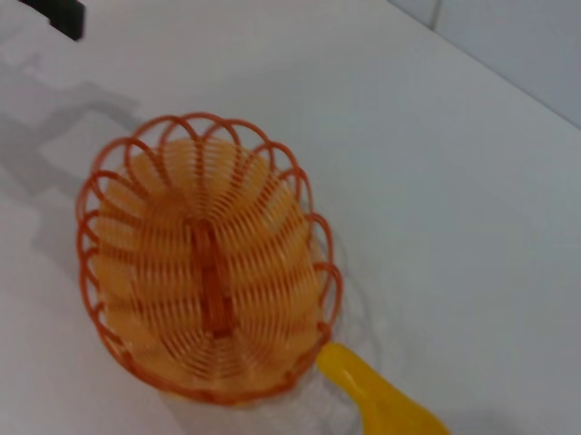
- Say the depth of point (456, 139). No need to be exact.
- It's roughly 39cm from the lens.
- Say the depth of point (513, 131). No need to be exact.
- It's roughly 40cm from the lens.
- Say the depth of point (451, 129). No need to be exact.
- It's roughly 40cm from the lens.
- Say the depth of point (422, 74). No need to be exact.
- It's roughly 44cm from the lens.
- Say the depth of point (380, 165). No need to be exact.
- It's roughly 37cm from the lens.
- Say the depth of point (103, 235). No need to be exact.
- It's roughly 29cm from the lens.
